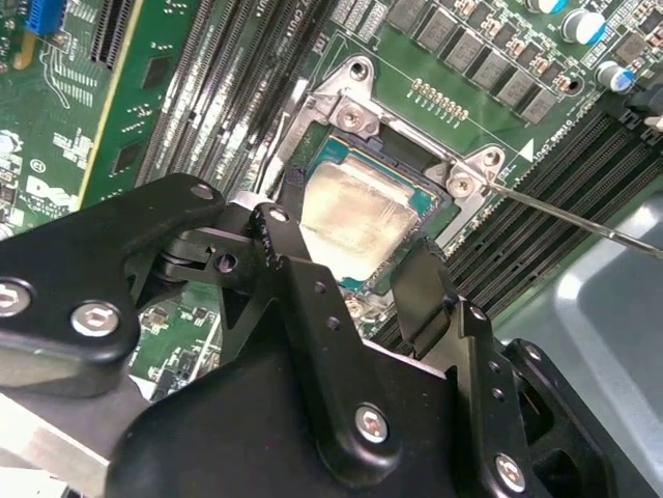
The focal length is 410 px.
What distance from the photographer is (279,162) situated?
0.145 metres

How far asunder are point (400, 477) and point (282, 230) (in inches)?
2.47

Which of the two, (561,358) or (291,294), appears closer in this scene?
(291,294)

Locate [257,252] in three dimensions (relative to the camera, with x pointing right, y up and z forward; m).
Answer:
(-0.018, -0.001, 0.104)

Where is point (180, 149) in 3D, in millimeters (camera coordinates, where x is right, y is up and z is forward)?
(-52, 34, 142)

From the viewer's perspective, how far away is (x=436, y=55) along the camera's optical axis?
0.408 feet

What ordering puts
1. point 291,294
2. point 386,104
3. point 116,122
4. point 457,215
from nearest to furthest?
1. point 291,294
2. point 116,122
3. point 386,104
4. point 457,215

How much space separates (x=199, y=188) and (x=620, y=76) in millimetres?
126

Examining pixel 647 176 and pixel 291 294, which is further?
pixel 647 176

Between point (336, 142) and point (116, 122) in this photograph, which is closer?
point (116, 122)

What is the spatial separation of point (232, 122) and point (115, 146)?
37mm

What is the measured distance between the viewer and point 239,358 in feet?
0.236

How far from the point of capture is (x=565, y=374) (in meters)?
0.155

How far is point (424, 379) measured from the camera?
8.8 cm

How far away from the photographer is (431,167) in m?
0.144

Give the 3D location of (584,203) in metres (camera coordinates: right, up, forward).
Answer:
(0.095, 0.016, 0.152)

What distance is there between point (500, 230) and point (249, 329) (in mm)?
109

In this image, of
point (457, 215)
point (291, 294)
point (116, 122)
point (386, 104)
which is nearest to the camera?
point (291, 294)

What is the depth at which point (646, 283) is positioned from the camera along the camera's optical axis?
0.146 m

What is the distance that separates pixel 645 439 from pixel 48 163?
8.63 inches

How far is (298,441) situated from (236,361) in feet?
0.057

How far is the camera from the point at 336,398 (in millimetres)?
63

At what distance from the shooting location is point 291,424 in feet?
0.206
